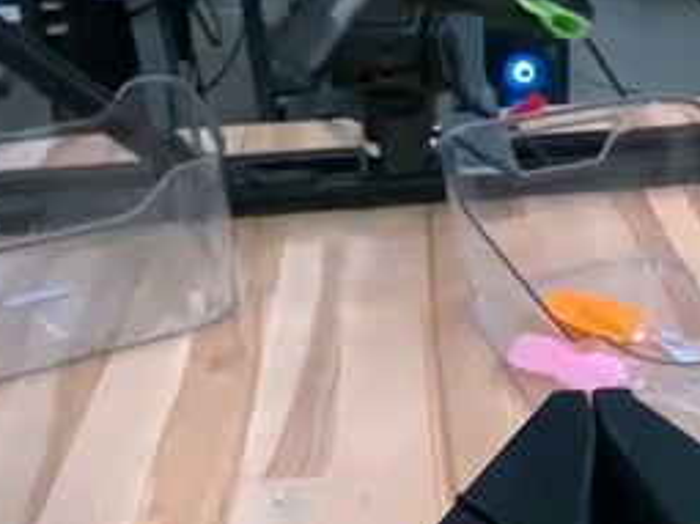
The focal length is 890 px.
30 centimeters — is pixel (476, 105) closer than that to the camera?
no
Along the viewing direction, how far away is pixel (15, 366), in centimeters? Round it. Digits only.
53
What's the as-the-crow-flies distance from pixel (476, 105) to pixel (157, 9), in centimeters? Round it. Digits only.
116
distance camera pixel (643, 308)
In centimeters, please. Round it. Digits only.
51
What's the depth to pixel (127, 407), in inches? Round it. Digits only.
19
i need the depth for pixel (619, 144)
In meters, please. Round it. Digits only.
0.59
